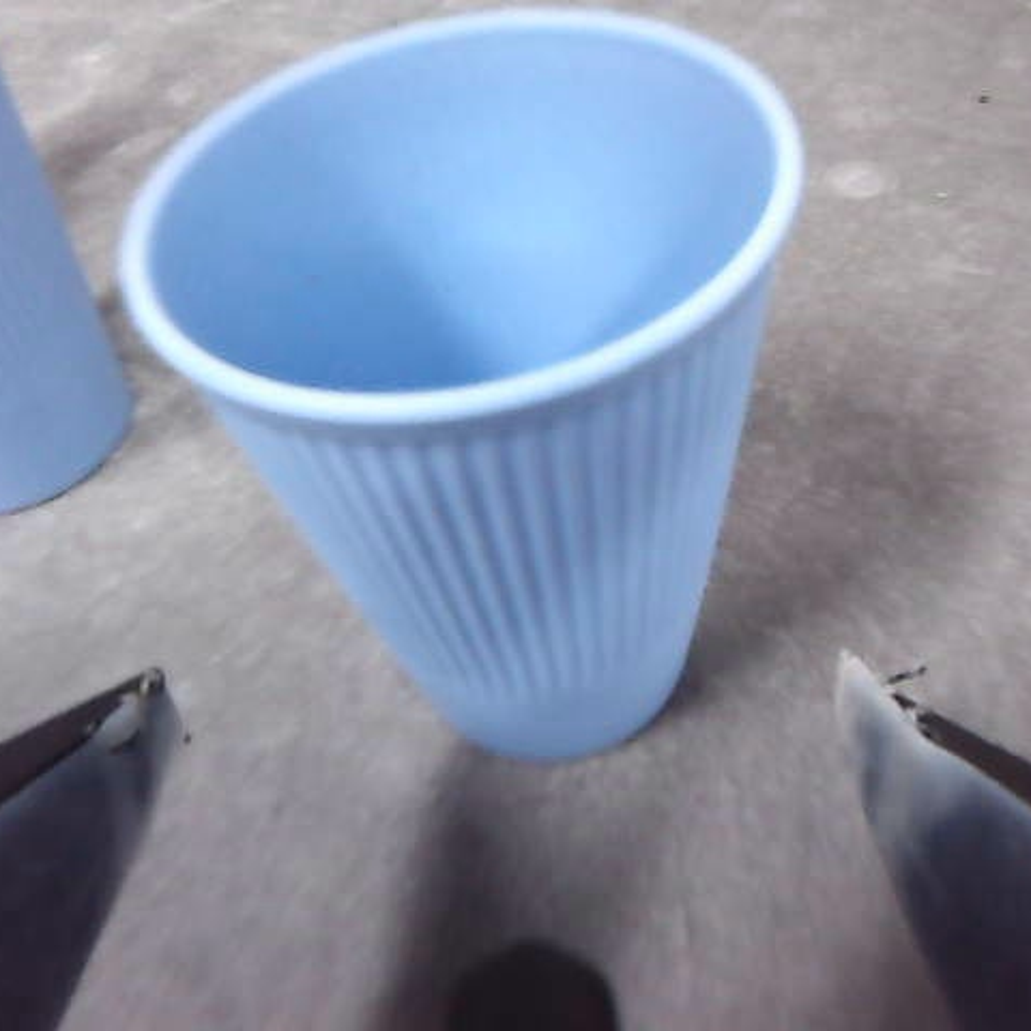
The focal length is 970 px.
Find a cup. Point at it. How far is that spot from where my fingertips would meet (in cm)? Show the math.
Where the fingertips would meet: at (516, 699), depth ≈ 13.4 cm
Cup: at (477, 409), depth ≈ 9.7 cm
Forward = object depth - fingertip depth = 9.7 - 13.4 = -3.7 cm
Right of the fingertips ≈ -0.4 cm
Down from the fingertips ≈ -3.6 cm
Total distance = sqrt(forward^2 + right^2 + down^2) = sqrt((-3.7)^2 + (-0.4)^2 + (-3.6)^2) = 5.2 cm
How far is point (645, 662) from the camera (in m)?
0.160
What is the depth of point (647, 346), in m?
0.099
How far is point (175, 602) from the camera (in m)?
0.220
